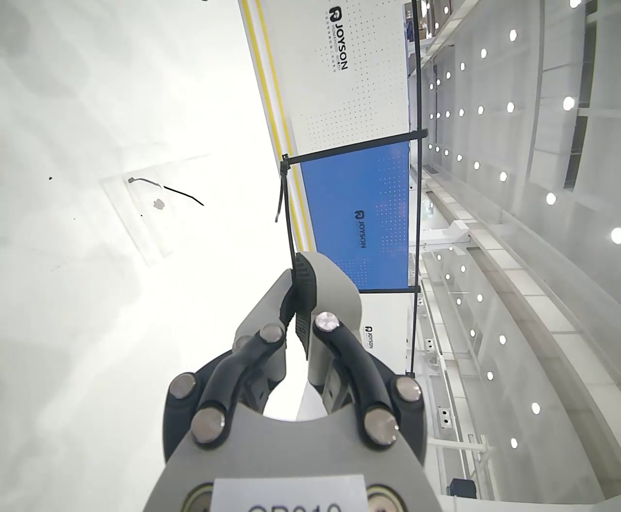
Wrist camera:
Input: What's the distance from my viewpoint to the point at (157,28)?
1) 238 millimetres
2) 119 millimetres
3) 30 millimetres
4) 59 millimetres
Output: 1
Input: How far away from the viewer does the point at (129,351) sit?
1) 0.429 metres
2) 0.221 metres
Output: 2
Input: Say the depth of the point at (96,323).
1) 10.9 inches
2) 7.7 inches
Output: 2
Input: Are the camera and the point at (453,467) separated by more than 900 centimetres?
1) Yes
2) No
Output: 2
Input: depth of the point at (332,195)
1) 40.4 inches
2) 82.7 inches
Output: 2
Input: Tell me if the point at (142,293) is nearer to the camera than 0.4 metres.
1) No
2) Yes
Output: 2
